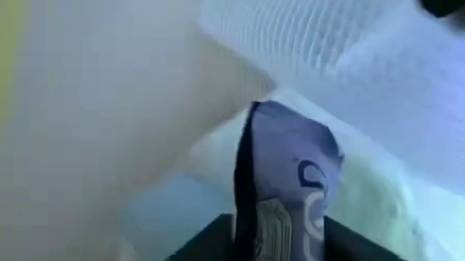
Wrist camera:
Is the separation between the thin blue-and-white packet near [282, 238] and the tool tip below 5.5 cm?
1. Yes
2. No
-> 1
